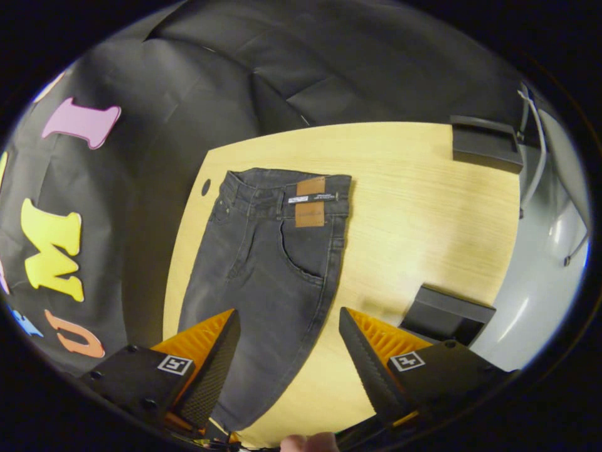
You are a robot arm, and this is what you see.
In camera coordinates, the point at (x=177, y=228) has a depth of 22.5 in.
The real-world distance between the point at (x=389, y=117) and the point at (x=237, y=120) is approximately 21.9 in.
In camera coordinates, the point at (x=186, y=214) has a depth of 21.4 in.
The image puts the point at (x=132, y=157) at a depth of 15.3 in.
